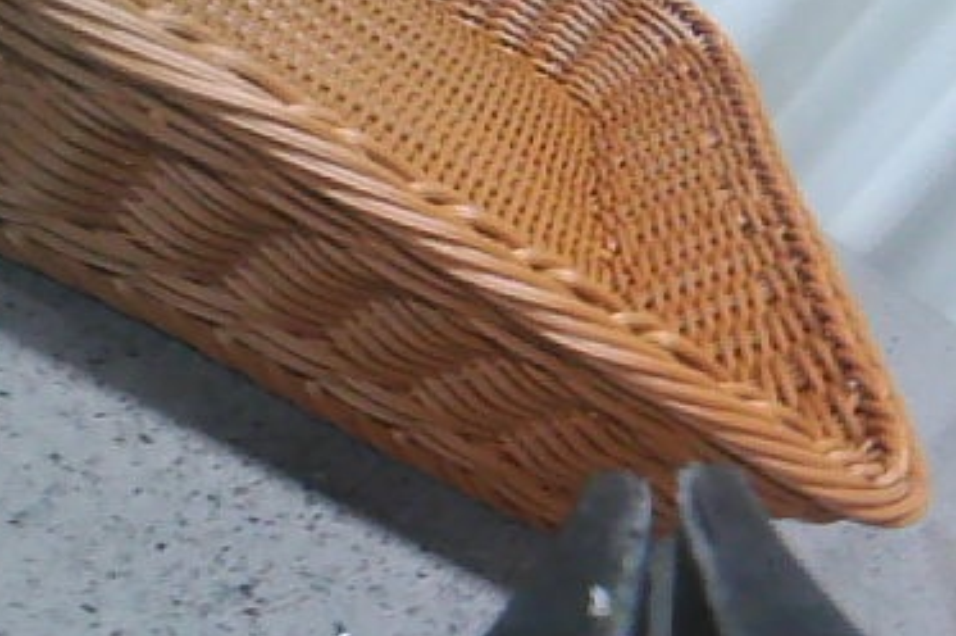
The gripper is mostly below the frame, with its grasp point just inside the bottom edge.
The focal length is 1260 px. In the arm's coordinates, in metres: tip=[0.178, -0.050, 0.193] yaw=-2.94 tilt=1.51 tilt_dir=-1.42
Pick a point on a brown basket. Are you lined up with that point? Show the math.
Brown basket: pixel (352, 157)
Spot straight below the gripper: below the picture
Error right in the picture ≈ -0.042 m
Error up in the picture ≈ 0.088 m
Picture right, in the arm's axes = (cos(yaw), sin(yaw)) = (cos(-2.94), sin(-2.94)) = (-0.980, -0.200)
Picture up, in the arm's axes = (-sin(yaw), cos(yaw)) = (0.200, -0.980)
Move = error right × picture right + error up × picture up = -0.042 × (-0.980, -0.200) + 0.088 × (0.200, -0.980) = (0.059, -0.078) m
New position = tip + move = (0.178, -0.050) + (0.059, -0.078) = (0.237, -0.128) m
Length of the move = √(0.059² + (-0.078)²) = 0.098 m
Lined up (within 0.02 m)? 0.098 ≥ 0.02, so no
